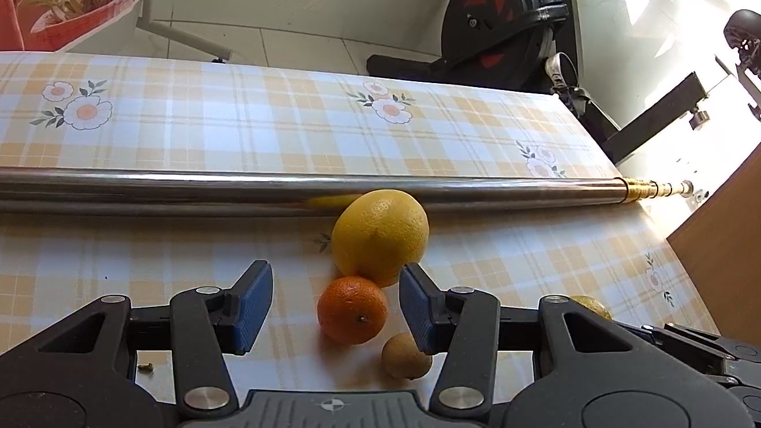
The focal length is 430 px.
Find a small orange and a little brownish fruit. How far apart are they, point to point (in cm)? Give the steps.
Small orange: at (352, 309), depth ≈ 21.4 cm
Little brownish fruit: at (404, 356), depth ≈ 21.3 cm
Difference in the image plane ≈ 3.9 cm
Depth difference = 21.4 - 21.3 = 0.1 cm
Distance = √(difference in the image plane² + depth difference²) = √(3.9² + 0.1²) = 3.9 cm
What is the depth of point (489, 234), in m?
0.33
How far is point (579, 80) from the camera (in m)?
0.93
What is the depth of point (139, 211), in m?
0.23
